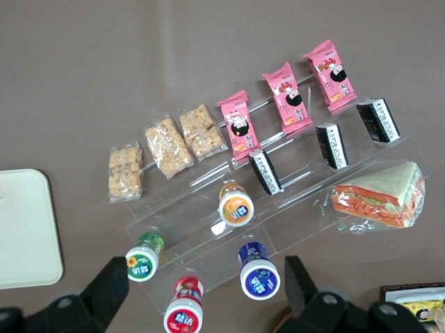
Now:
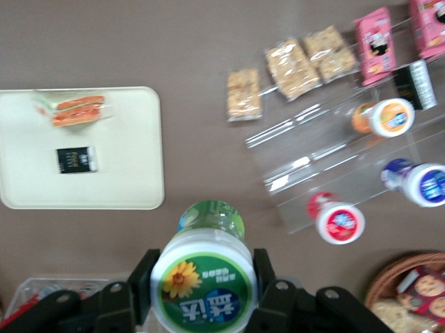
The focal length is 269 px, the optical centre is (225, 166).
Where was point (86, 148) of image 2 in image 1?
out of view
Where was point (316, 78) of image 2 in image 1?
[188, 157]
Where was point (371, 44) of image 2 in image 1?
[233, 126]
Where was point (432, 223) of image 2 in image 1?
[320, 274]
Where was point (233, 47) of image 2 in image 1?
[114, 126]
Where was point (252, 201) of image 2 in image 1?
hidden
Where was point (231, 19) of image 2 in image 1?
[109, 100]
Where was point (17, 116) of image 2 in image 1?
out of view
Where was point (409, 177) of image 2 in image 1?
[242, 273]
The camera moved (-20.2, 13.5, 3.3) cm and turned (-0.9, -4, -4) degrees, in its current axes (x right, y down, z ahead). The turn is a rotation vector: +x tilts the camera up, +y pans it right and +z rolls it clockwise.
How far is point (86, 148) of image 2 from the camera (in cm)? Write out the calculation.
Match in image 1: out of view, so can't triangulate
Estimated depth: about 57.4 cm
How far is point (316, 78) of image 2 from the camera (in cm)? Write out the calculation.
Match in image 1: (188, 157)
Lens distortion: small
Without the rotation = (188, 157) rotated by (0.9, 4, 4) degrees = (208, 151)
Disparity in x = 208 - 316 = -108 px
Pixels from centre = 208 - 225 = -17 px
Depth = (focal length * move right - pixels from centre * move ahead) / disparity = (269 * (-20.2) - (-17) * 3.3) / (-108) = (-5433.8 - (-56.1)) / (-108) = -5377.7 / (-108) = 49.8 cm
